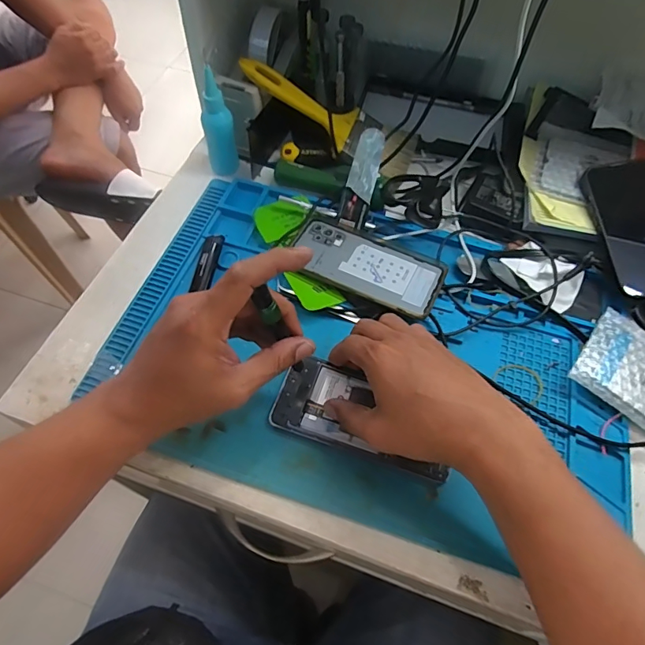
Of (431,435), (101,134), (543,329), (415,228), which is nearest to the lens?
(431,435)

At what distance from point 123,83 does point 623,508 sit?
3.450 ft

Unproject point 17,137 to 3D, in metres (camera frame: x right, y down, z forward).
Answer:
(-0.580, -0.352, 0.857)

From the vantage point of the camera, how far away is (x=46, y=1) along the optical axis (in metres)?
0.891

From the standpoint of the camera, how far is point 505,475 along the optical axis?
0.911ft

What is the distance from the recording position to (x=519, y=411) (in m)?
0.303

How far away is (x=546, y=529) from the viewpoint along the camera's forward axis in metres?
0.261

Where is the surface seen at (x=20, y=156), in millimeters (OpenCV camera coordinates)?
(-590, -324, 880)

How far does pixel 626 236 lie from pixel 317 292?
12.77 inches

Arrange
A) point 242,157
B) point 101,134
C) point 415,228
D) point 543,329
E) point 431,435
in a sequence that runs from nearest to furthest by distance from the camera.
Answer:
point 431,435 < point 543,329 < point 415,228 < point 242,157 < point 101,134

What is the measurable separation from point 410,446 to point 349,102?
0.428 m

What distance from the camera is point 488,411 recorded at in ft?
0.986

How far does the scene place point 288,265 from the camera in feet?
0.980

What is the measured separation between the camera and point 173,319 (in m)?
0.297

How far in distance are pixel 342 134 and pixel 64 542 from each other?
1114 millimetres

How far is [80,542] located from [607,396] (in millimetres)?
1172

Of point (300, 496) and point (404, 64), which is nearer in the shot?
point (300, 496)

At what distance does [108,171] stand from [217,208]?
1.548ft

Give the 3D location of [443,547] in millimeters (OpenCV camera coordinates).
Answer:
(95, 176, 353)

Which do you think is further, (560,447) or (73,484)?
(560,447)

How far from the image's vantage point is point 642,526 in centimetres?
36.4

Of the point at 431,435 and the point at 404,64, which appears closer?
the point at 431,435

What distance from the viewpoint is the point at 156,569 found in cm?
49.8
